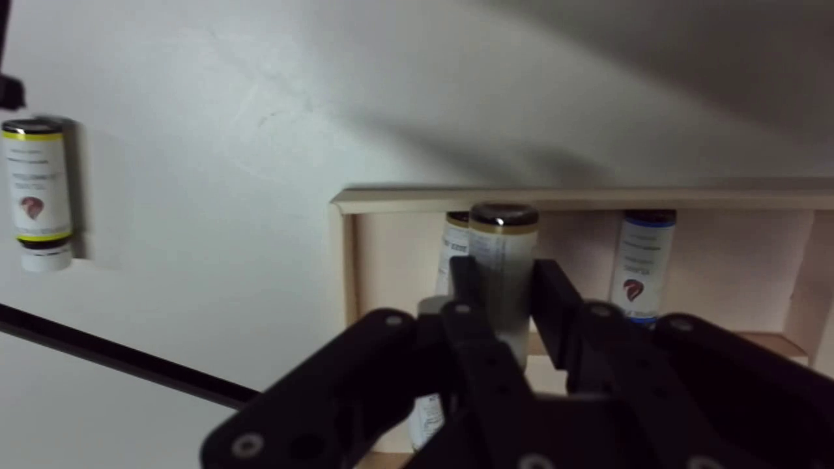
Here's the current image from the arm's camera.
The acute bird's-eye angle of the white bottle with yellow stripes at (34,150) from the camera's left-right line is 83 deg.
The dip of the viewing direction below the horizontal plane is 72 deg.
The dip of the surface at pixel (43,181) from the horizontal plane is 33 deg.
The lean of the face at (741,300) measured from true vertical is 89 deg.
